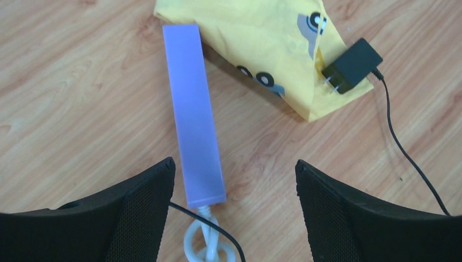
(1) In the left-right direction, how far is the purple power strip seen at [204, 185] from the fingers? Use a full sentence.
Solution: The horizontal offset in the image from the tool tip to the purple power strip seen at [204, 185] is 2.3 centimeters left.
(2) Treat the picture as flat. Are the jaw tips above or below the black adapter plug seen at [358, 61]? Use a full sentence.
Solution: In the picture, the jaw tips are below the black adapter plug seen at [358, 61].
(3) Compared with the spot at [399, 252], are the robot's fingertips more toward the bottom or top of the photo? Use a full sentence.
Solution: The robot's fingertips are closer to the top edge than the spot at [399, 252].
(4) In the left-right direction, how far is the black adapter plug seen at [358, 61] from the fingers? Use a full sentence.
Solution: The horizontal offset in the image from the tool tip to the black adapter plug seen at [358, 61] is 12.6 centimeters right.
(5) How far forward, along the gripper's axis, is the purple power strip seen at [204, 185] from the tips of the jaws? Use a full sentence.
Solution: The axial distance from the jaws to the purple power strip seen at [204, 185] is 0.5 centimeters.
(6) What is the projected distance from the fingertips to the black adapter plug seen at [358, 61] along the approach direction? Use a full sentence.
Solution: In the pointing direction, the distance still to close between the jaws and the black adapter plug seen at [358, 61] is 13.3 centimeters.
